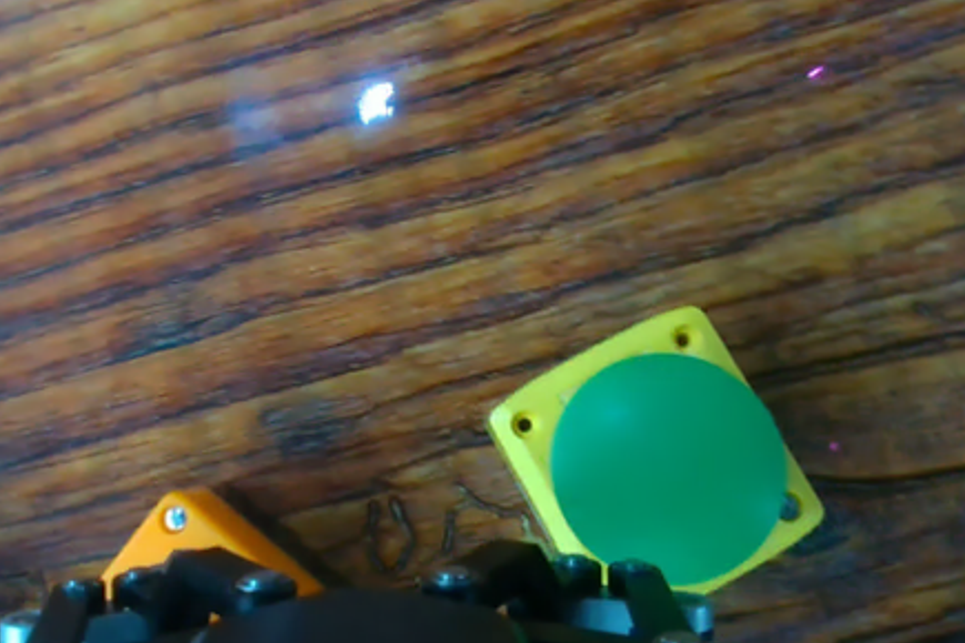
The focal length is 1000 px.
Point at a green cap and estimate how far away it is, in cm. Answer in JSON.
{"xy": [666, 444], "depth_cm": 26.4}
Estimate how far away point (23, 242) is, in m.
0.383
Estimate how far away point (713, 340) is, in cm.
28.6
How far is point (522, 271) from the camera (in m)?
0.360
